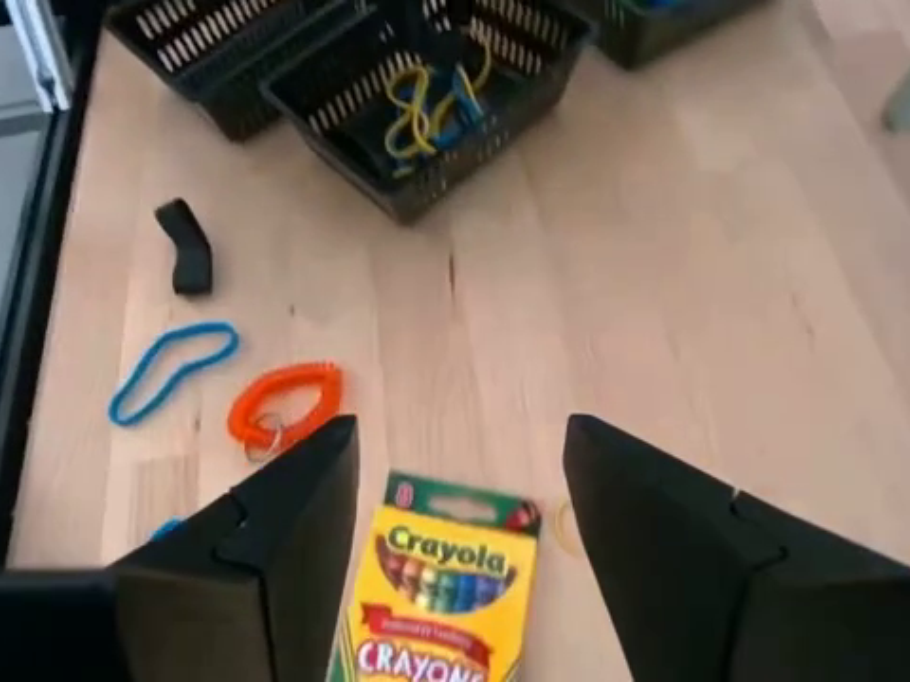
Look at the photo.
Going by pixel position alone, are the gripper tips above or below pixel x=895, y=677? above
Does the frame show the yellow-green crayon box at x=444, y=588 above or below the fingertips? below
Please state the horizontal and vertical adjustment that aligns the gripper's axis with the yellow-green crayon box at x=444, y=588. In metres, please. right: 0.002 m, down: 0.129 m
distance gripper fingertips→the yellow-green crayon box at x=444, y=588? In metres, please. 0.166 m
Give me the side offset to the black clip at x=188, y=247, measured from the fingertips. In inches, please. left: 5.4 in
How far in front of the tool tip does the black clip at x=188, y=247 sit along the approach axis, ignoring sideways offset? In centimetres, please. 24.5 cm
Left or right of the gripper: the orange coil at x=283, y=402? left
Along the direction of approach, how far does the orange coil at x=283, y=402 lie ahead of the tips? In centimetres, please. 18.2 cm
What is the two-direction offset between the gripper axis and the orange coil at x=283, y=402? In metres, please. left: 0.076 m, down: 0.083 m
